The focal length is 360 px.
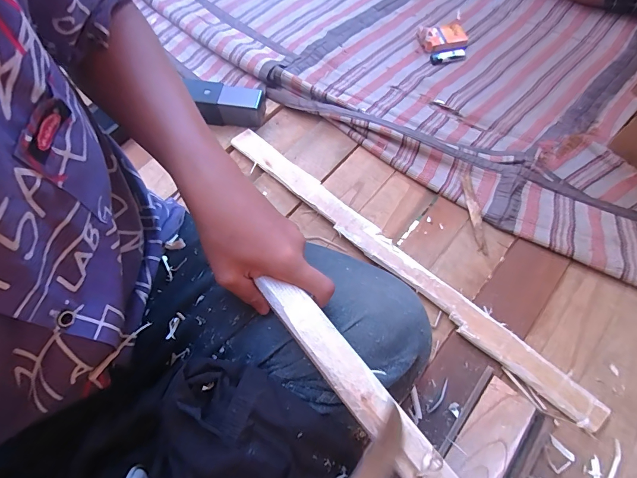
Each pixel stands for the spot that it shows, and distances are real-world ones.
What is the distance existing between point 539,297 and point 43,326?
0.622 meters

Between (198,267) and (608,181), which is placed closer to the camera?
(198,267)

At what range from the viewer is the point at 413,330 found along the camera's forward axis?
32.0cm

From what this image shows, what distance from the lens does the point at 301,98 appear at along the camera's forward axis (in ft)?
2.376

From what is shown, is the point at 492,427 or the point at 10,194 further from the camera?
the point at 492,427

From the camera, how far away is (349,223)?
0.601 m

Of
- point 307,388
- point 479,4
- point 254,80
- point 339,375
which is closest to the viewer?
point 339,375

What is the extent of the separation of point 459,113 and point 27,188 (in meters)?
0.717

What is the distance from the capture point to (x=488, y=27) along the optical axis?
0.863 meters

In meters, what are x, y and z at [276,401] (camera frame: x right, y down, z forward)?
(-0.036, 0.138, 0.311)

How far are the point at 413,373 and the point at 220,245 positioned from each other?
0.202 m

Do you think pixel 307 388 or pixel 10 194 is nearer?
pixel 10 194

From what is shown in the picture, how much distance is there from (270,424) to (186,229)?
24.6cm

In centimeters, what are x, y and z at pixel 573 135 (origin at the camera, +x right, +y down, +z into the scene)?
(47.4, -19.3, 67.9)

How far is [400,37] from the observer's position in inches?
32.54

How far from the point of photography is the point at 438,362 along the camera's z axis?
527 mm

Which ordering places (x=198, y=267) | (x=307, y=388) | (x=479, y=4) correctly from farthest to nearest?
(x=479, y=4) → (x=198, y=267) → (x=307, y=388)

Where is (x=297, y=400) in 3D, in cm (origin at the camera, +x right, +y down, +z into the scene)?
(-1.8, 14.1, 31.8)

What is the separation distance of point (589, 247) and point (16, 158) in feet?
2.352

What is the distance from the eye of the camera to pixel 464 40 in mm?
795

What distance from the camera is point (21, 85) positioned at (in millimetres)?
202

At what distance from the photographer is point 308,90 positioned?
721 millimetres

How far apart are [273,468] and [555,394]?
405mm
